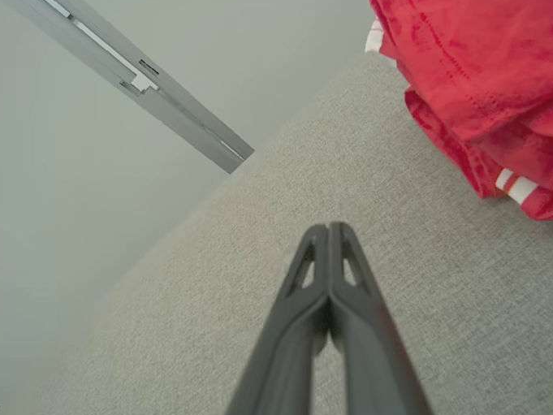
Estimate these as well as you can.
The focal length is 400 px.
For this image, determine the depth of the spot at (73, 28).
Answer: 65.8 cm.
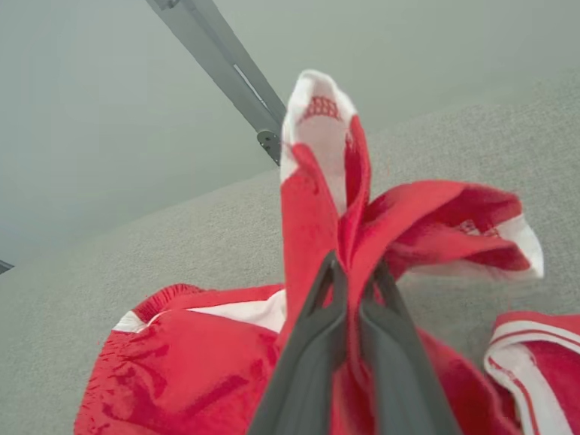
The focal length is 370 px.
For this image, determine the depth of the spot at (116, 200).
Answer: 92.4 cm.
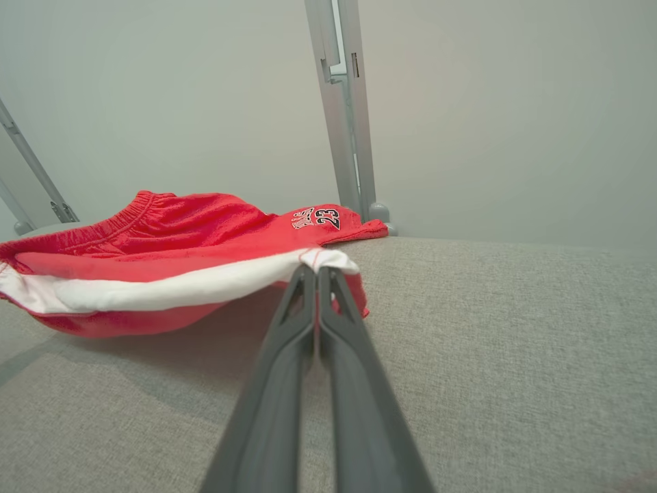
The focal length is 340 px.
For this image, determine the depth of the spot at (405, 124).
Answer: 55.2 cm.
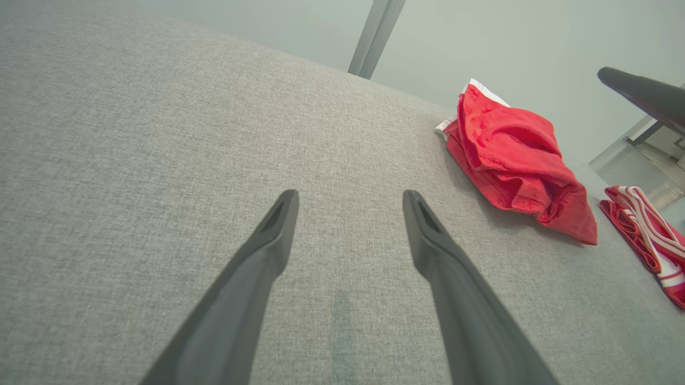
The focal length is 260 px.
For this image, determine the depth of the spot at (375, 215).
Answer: 19.1 cm.
